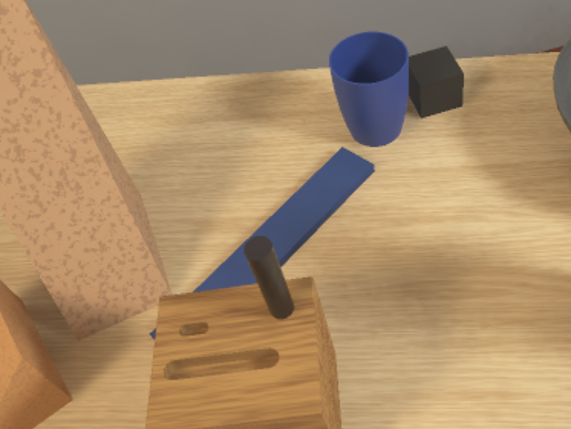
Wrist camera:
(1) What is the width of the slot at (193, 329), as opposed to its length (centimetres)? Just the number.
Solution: 0.5
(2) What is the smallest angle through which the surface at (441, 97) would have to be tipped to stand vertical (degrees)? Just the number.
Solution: 0
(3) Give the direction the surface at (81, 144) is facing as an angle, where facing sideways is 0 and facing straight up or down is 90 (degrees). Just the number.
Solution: 27
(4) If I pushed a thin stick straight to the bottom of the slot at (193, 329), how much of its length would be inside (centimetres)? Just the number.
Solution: 0.5
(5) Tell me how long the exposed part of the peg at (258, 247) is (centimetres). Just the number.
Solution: 4.6
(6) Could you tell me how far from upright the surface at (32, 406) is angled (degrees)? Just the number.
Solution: 0
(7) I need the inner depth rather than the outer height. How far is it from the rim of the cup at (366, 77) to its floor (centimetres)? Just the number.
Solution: 5.7
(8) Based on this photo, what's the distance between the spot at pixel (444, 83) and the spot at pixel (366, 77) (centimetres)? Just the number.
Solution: 5.1
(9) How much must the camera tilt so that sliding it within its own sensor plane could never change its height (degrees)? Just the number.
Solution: 37
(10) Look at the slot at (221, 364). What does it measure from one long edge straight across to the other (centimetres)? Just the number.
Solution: 0.8
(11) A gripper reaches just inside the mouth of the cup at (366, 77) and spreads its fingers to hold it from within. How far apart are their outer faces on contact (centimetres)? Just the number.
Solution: 4.5
